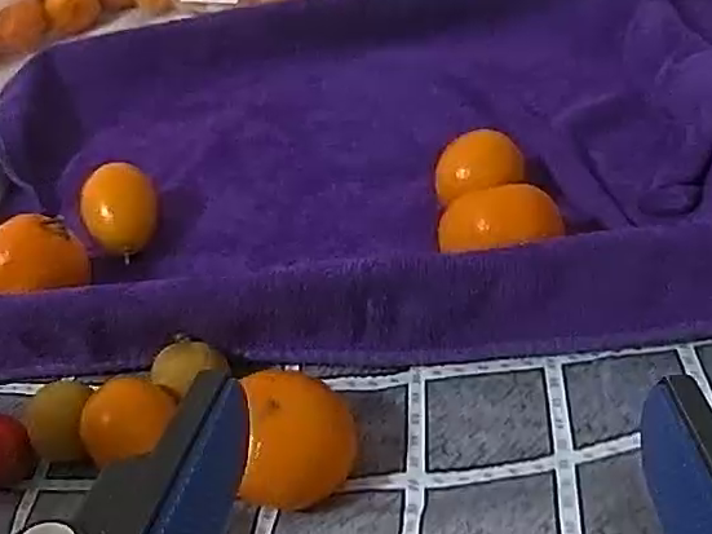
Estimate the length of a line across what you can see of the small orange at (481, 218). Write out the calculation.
Physical size ≈ 3.7 cm
Edges: (438, 225), (557, 208)
Size in the image = √((557 - 438)² + (225 - 208)²) = 120 px
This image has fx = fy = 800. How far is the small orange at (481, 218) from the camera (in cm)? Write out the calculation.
Depth = focal length · physical size / size in the image = 800 · 3.7 / 120 = 24.7 cm
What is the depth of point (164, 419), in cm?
21.6
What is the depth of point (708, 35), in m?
0.371
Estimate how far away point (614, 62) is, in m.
0.364
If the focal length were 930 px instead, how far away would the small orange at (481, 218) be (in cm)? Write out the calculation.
Depth = focal length · physical size / size in the image = 930 · 3.7 / 120 = 28.7 cm
